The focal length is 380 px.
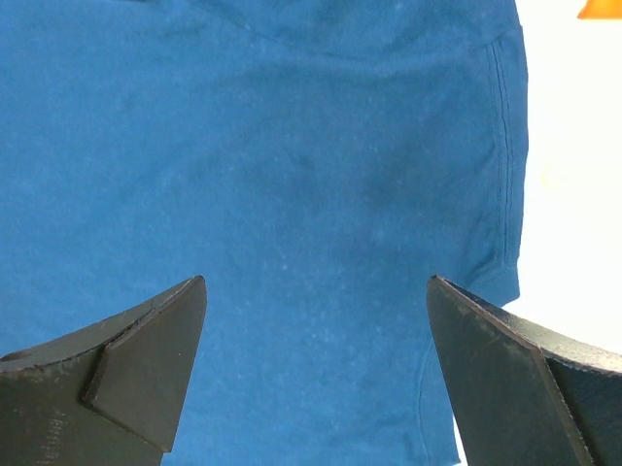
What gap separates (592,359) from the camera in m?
0.068

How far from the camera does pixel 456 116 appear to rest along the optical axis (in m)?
0.203

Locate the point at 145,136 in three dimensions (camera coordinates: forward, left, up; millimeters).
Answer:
(246, 113, 67)

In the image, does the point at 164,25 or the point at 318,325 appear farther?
the point at 318,325

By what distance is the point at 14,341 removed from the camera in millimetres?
340

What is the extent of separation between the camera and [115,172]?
0.854 ft

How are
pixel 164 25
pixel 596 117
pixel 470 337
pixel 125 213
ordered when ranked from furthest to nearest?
pixel 125 213 > pixel 164 25 > pixel 596 117 > pixel 470 337

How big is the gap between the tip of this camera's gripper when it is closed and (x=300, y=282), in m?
0.108

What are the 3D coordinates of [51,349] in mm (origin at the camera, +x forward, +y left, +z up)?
(77, 55, -23)

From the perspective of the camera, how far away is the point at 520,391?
80 mm

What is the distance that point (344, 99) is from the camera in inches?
8.35

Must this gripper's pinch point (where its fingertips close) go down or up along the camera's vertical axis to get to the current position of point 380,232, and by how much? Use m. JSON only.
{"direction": "up", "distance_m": 0.022}

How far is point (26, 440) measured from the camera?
0.061 m

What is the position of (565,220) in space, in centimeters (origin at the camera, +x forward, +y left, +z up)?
(21.1, -13.7, 1.0)

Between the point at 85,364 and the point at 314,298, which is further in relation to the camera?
the point at 314,298

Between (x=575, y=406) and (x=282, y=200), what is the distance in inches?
7.73

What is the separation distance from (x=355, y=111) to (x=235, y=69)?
73 mm

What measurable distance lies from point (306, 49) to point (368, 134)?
5.7 centimetres

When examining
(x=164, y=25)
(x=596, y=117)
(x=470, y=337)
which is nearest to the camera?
(x=470, y=337)

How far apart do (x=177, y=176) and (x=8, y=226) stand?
16.2 cm

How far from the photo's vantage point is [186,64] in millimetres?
224

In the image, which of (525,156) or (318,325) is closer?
(525,156)

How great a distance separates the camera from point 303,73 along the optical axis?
0.694ft

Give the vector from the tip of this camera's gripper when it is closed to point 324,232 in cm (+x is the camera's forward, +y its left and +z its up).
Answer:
(9.2, -0.5, 2.2)

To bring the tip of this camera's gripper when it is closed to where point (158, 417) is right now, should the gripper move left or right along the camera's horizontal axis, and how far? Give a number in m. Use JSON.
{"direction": "left", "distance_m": 0.043}

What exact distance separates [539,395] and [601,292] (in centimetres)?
19.0

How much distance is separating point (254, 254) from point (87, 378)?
18.5 centimetres
